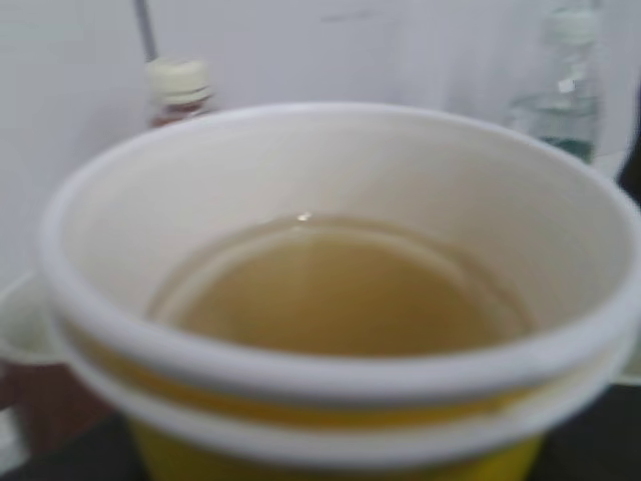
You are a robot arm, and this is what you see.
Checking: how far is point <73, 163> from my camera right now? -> 33.2cm
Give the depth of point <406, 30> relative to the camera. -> 42.4cm
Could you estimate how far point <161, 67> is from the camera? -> 27.1cm
